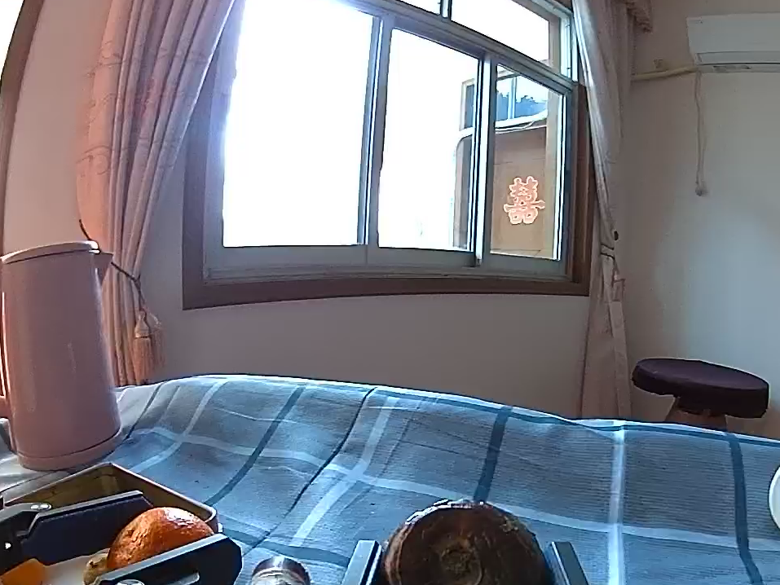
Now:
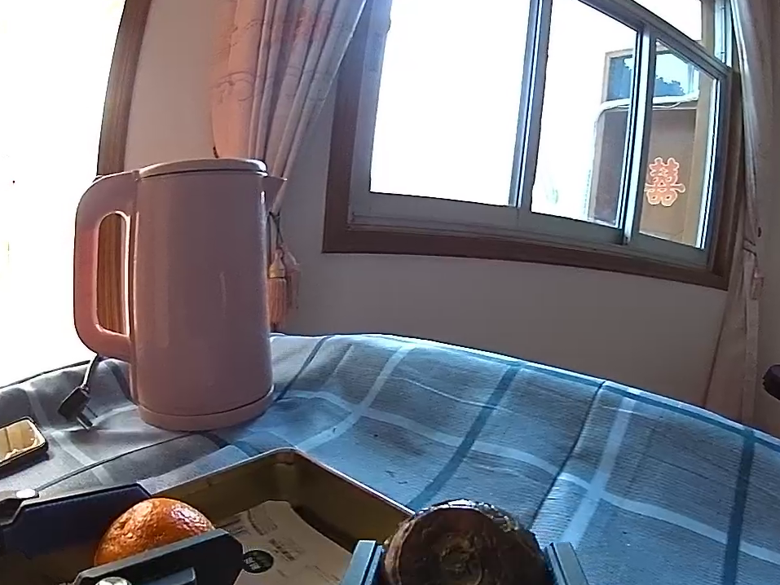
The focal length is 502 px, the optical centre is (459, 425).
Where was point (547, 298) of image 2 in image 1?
[402, 327]
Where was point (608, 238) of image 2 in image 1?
[460, 262]
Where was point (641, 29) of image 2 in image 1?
[483, 57]
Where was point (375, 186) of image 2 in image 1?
[227, 241]
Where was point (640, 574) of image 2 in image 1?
[378, 533]
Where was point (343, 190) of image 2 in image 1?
[198, 248]
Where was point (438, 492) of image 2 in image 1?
[229, 491]
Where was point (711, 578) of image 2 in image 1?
hidden
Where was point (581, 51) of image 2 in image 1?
[422, 86]
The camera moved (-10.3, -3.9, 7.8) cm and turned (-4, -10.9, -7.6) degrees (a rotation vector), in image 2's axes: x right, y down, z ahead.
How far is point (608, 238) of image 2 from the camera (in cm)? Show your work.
Match in image 1: (460, 262)
Lens distortion: too large to triangulate
Estimated depth ≈ 166.8 cm
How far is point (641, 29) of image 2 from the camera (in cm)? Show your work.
Match in image 1: (483, 57)
Lens distortion: too large to triangulate
Estimated depth ≈ 136.2 cm
